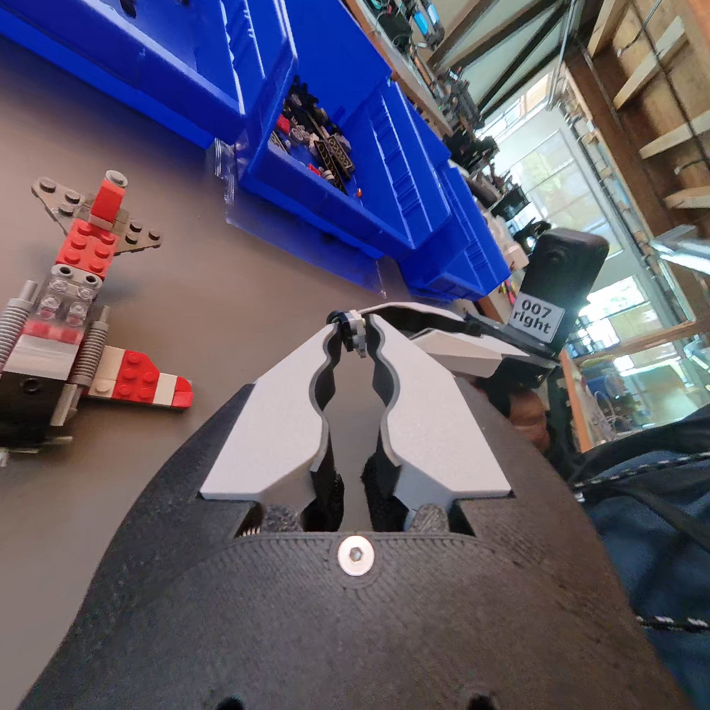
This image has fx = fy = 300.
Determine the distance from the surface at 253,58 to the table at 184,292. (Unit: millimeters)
~179 mm
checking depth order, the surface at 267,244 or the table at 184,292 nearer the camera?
The table at 184,292
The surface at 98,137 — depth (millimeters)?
~185 mm
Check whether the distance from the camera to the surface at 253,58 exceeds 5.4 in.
Yes
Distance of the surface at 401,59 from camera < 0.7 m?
No
